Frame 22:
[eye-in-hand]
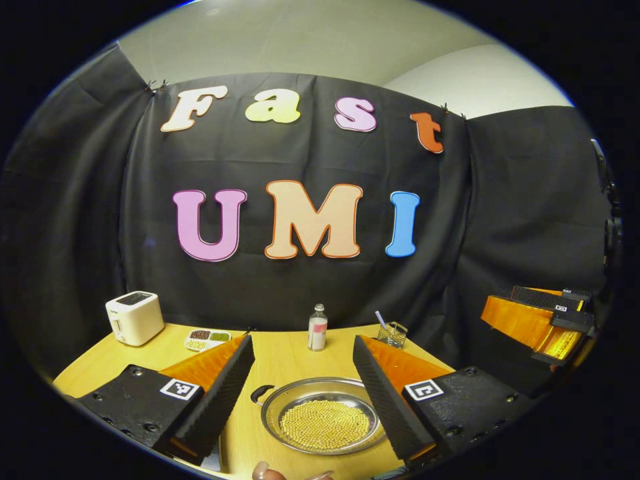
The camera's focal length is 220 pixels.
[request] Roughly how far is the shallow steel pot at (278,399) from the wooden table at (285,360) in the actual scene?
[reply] Roughly 25.3 cm
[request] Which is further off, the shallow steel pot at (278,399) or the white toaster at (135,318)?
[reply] The white toaster
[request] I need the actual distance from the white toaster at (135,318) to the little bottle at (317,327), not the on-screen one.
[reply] Roughly 58.1 cm
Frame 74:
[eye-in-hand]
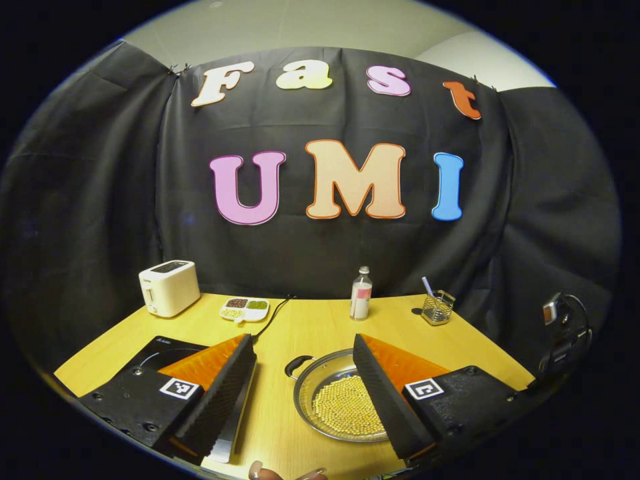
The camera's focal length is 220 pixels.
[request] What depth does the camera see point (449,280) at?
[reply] Roughly 75.0 cm
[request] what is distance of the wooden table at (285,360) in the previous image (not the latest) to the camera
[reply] Roughly 54.2 cm
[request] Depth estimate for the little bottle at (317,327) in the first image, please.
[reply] Roughly 60.9 cm
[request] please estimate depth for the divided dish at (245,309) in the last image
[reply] Roughly 61.3 cm
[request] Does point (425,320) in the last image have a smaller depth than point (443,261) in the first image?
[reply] Yes
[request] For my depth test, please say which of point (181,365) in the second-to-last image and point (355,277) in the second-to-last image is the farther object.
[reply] Point (355,277) in the second-to-last image
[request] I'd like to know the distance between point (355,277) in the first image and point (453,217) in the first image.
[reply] Roughly 50.4 cm
